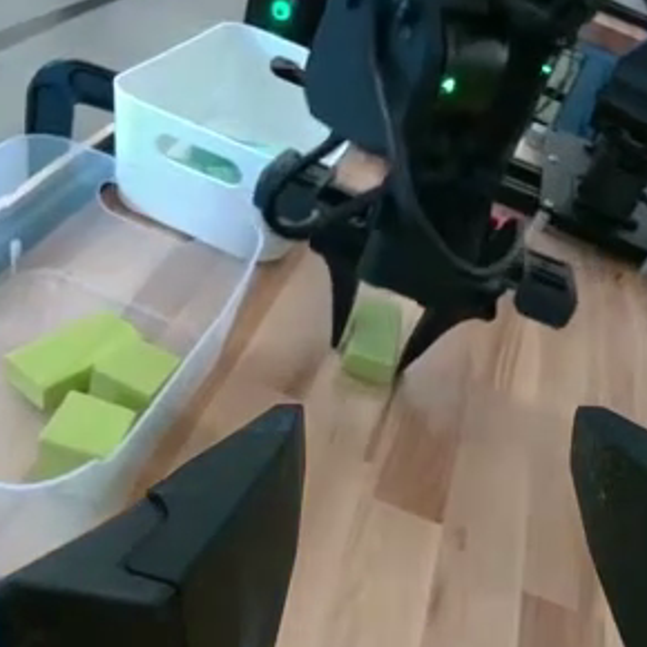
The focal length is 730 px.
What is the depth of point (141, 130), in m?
0.438
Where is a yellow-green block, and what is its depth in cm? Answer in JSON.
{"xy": [137, 364], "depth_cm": 33.4}
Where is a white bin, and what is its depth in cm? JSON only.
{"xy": [206, 105], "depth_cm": 56.7}
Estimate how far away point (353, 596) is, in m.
0.314
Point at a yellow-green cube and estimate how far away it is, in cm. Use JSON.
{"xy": [85, 429], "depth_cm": 29.8}
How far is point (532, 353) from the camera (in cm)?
49.7
